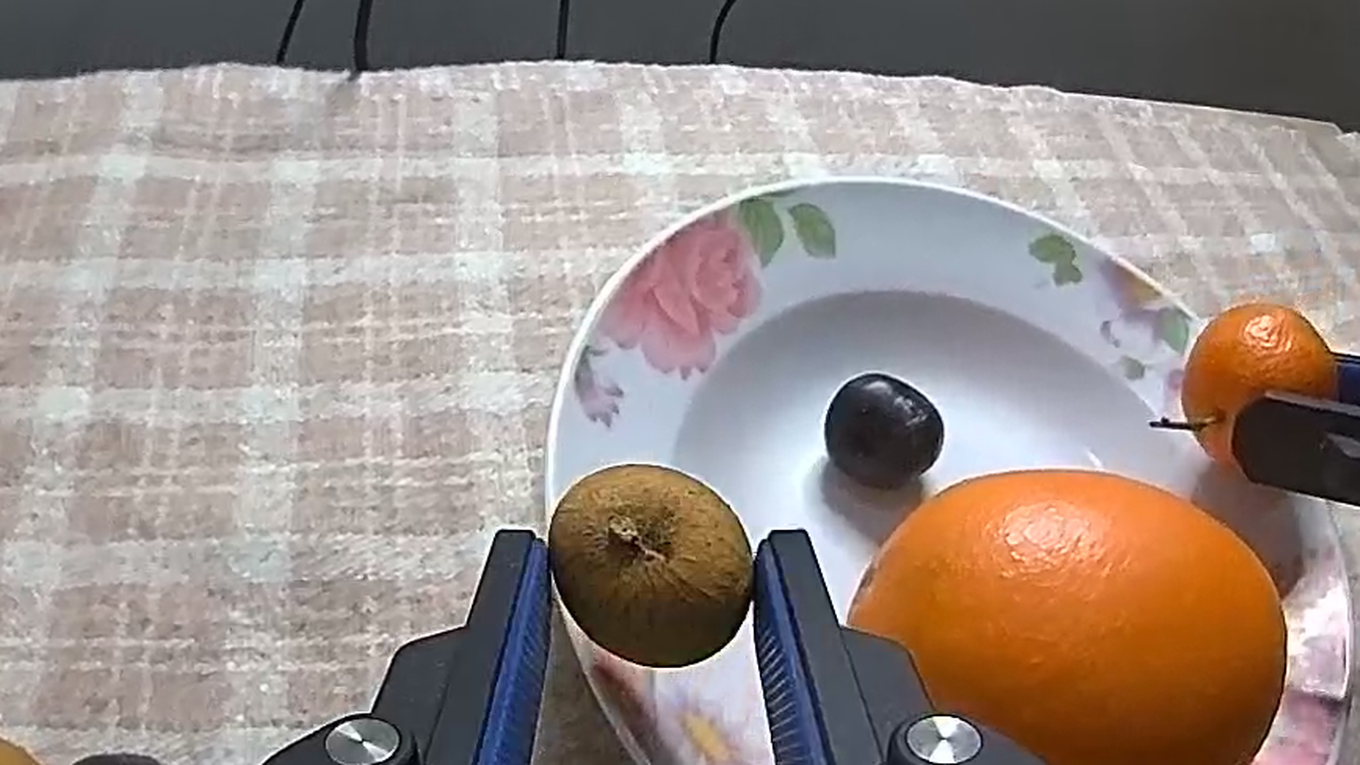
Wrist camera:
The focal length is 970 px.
**Question:** In a depth visualization where nearer surfaces are drawn brighter, which would appear darker, the small dark glossy plum-like fruit located at (884,427) or the small round brown rough-skinned fruit located at (652,565)?
**Answer:** the small dark glossy plum-like fruit

**Question:** Which is nearer the left edge of the frame, the small dark glossy plum-like fruit located at (884,427) or the small round brown rough-skinned fruit located at (652,565)?
**Answer:** the small round brown rough-skinned fruit

**Question:** If you reflected this image in a mirror held along its side edge, would the reflection show the big smooth orange located at (1072,627) to the left or right of the small round brown rough-skinned fruit located at (652,565)?
**Answer:** left

